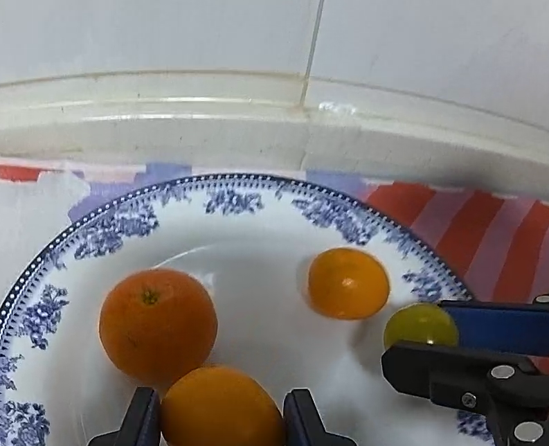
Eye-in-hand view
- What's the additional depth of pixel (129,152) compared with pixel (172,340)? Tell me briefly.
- How much farther pixel (129,152) is than pixel (172,340) from the camera: 8.4cm.
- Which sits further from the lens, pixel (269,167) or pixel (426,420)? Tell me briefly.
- Between pixel (426,420) and pixel (269,167), the one lying at greater depth is pixel (269,167).
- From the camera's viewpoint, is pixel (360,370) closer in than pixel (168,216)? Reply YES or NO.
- YES
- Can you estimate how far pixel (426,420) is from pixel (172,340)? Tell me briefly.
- The 3D distance between pixel (172,340) and pixel (426,420) comes to 10.6cm.
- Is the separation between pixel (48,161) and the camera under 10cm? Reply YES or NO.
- NO
